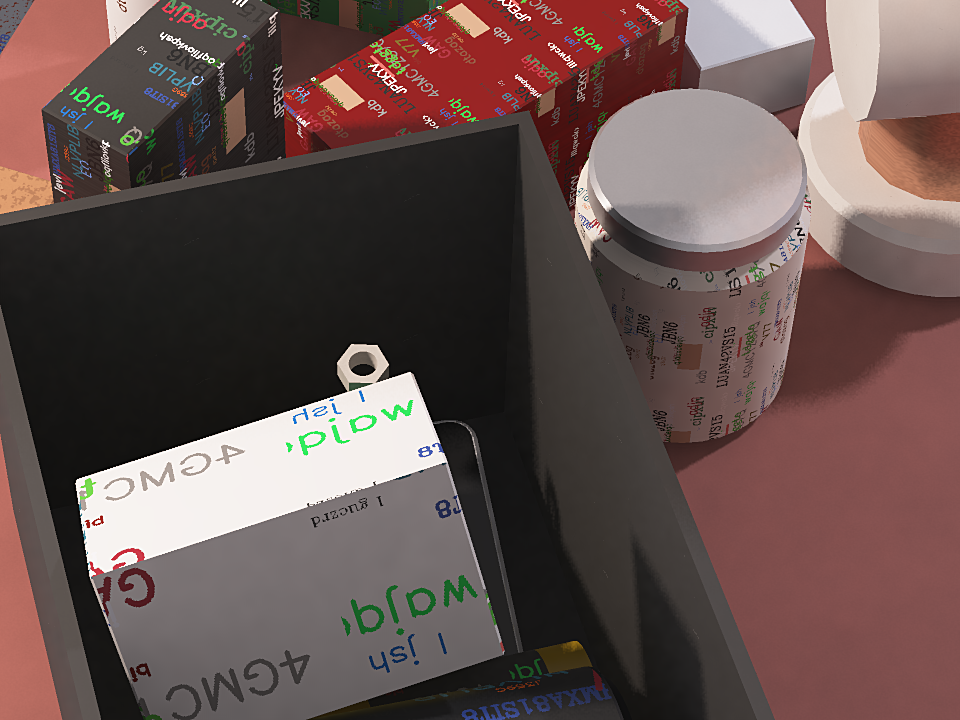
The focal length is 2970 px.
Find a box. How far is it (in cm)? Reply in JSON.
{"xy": [289, 562], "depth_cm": 90.8}
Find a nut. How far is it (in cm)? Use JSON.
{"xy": [362, 356], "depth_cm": 106.4}
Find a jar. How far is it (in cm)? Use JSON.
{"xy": [698, 252], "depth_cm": 107.6}
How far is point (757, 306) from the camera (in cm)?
110.5
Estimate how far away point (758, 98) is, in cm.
126.7
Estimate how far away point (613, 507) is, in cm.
102.1
